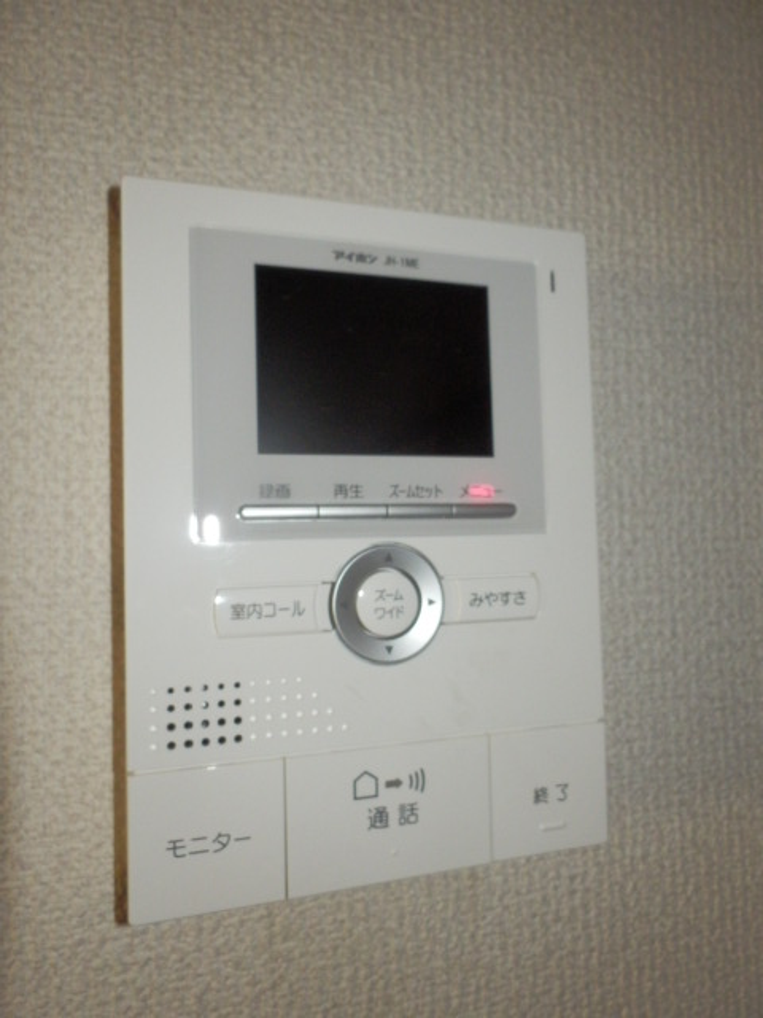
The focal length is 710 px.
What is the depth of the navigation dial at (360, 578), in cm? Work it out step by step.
Endpoints: (386, 543), (386, 666)
True span ≈ 3.4 cm
Span in the image = 666 − 543 = 123 px
Depth = focal length × true span / span in the image = 710 × 3.4 / 123 = 19.6 cm
